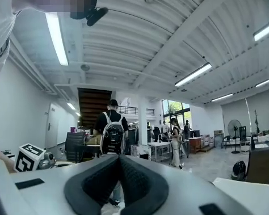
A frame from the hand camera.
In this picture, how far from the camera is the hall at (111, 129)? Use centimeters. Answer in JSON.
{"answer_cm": 109.2}

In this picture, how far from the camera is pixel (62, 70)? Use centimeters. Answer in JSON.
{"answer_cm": 171.4}

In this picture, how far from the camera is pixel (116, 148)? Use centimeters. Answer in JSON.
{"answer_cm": 107.9}

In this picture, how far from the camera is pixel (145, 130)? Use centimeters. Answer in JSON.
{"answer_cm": 283.4}

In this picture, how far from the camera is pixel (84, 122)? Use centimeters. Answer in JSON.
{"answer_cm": 348.9}

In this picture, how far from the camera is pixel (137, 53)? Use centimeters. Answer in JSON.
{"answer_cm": 183.3}

